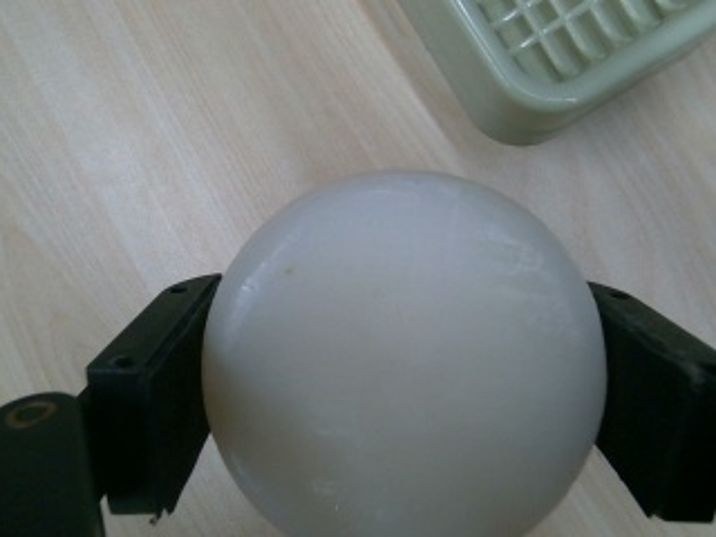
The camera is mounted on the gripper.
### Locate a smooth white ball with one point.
column 403, row 359

